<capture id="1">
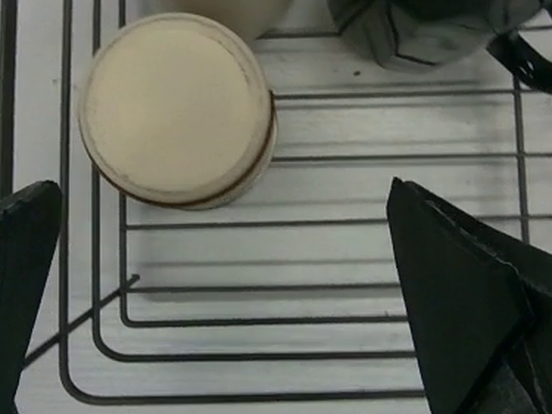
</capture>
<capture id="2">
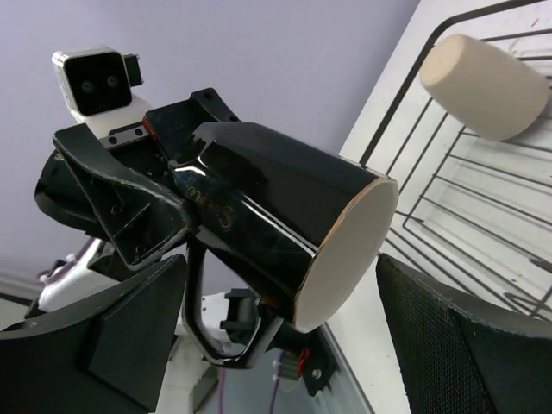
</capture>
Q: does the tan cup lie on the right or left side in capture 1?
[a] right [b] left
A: b
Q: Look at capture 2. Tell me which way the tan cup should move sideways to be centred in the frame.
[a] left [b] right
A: a
